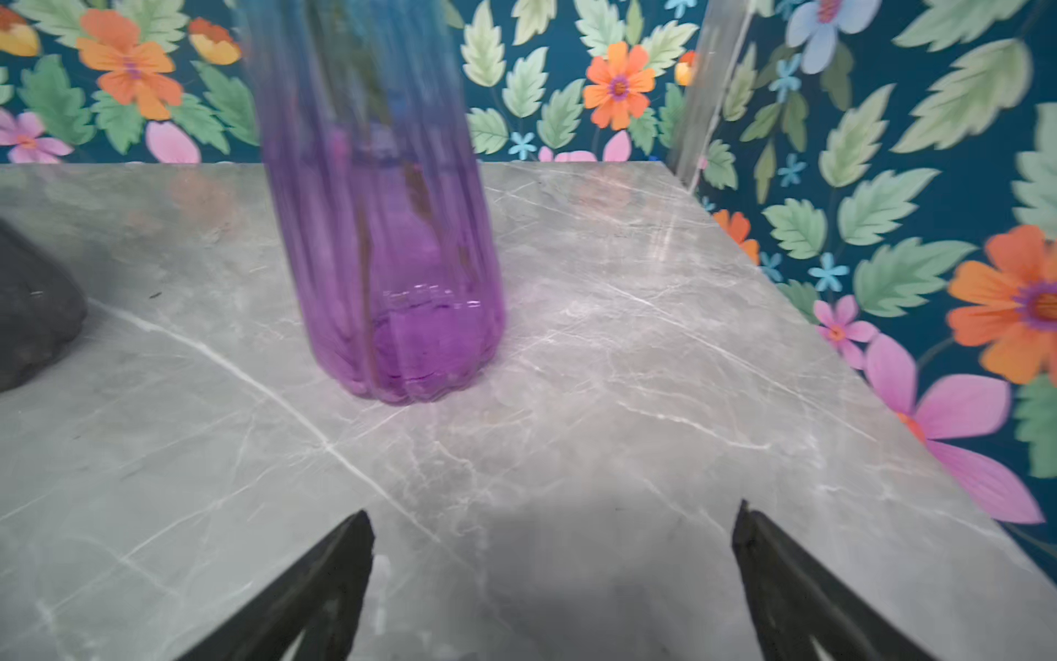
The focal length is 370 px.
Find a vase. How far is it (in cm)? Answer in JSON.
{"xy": [369, 159], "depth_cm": 13.9}
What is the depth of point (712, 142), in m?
0.448
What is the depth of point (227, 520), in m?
0.162
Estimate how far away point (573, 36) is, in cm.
39.7
